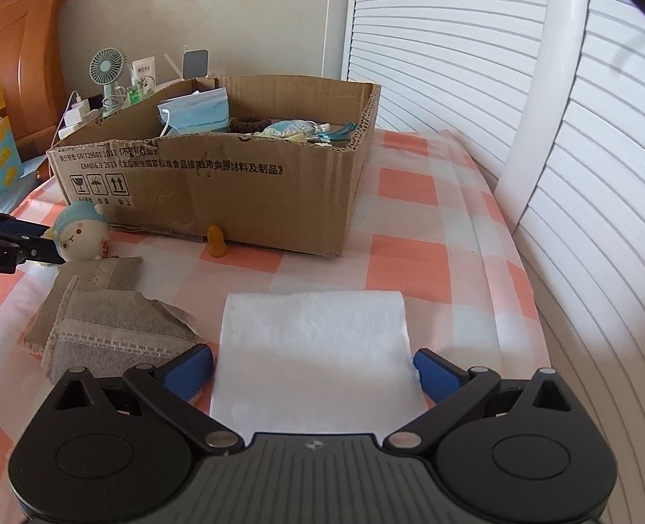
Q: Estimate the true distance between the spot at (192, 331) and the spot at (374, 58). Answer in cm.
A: Roughly 74.9 centimetres in a straight line.
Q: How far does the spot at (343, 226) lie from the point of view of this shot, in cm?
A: Around 17.8 centimetres.
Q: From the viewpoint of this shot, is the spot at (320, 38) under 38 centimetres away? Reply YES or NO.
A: NO.
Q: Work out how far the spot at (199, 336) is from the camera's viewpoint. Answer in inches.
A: 5.8 inches.
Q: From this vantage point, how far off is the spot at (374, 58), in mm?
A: Somewhere near 636 millimetres.
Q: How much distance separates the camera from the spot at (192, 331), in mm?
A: Depth: 146 millimetres.
